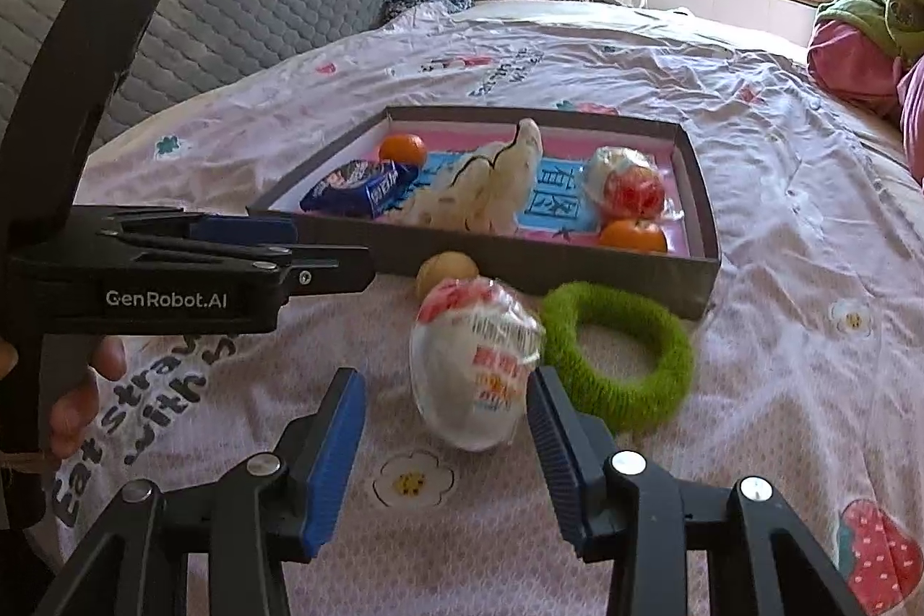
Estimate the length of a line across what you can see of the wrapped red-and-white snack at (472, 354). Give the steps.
Real size ≈ 6.3 cm
Edges: (448, 445), (493, 280)
Size in pixels = √((493 − 448)² + (445 − 280)²) = 171 px
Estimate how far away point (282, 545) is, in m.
0.062
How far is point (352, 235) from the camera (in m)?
0.264
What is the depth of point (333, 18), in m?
1.104
